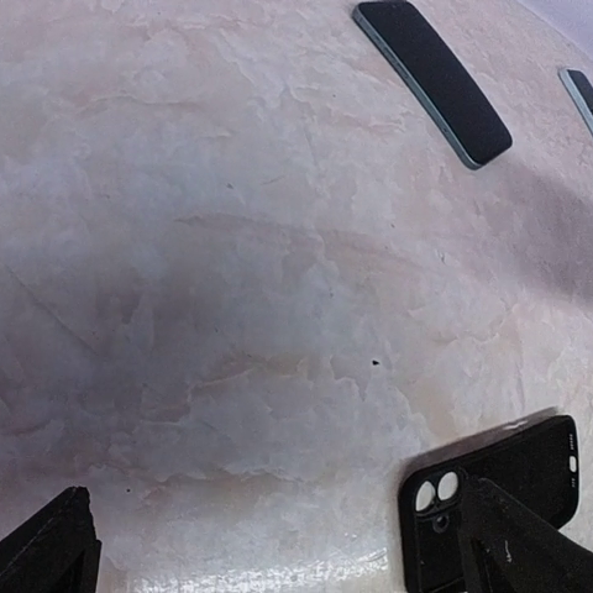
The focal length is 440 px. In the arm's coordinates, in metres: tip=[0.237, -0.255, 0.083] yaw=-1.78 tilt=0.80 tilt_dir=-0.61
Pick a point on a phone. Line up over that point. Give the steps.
Phone: pixel (403, 36)
Where the gripper would land: (204, 472)
Offset right in the picture ≈ 0.131 m
Offset up in the picture ≈ 0.275 m
Picture right, in the arm's axes = (cos(yaw), sin(yaw)) = (cos(-1.78), sin(-1.78)) = (-0.208, -0.978)
Picture up, in the arm's axes = (-sin(yaw), cos(yaw)) = (0.978, -0.208)
Move = offset right × picture right + offset up × picture up = 0.131 × (-0.208, -0.978) + 0.275 × (0.978, -0.208) = (0.242, -0.185) m
Target = tip + move = (0.237, -0.255) + (0.242, -0.185) = (0.479, -0.440) m
Distance to move = √(0.242² + (-0.185)²) = 0.305 m
Lined up before moving (within 0.02 m)? 0.305 ≥ 0.02, so no
